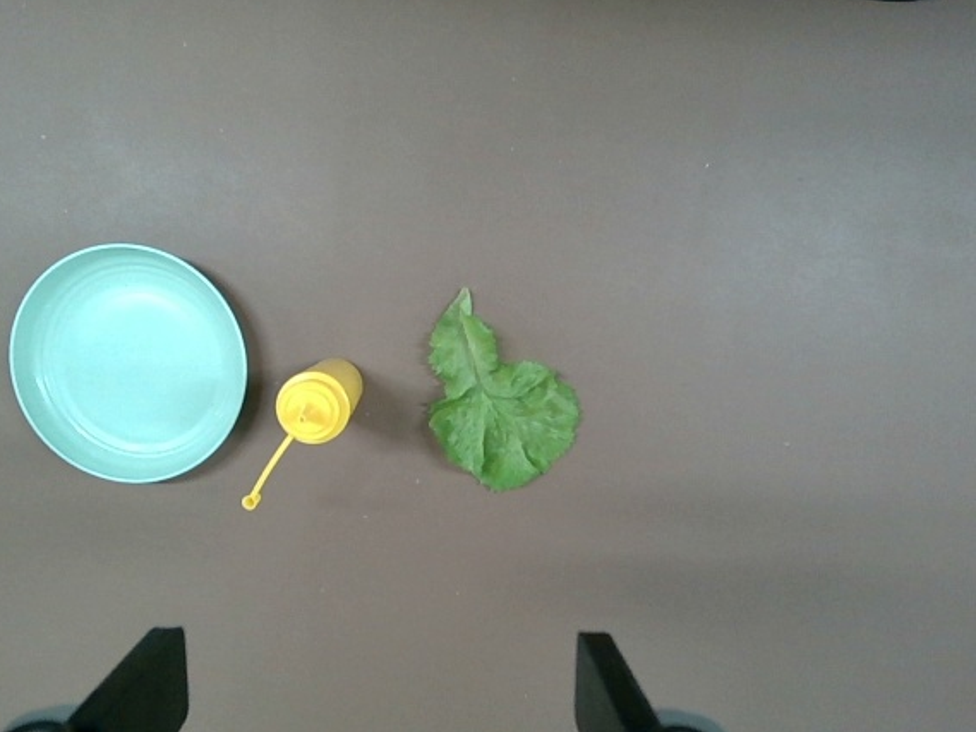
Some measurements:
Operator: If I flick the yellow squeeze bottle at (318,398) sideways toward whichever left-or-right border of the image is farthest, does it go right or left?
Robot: right
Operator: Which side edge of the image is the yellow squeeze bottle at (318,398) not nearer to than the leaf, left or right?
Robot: right
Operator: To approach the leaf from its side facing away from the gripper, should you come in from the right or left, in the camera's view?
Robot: right
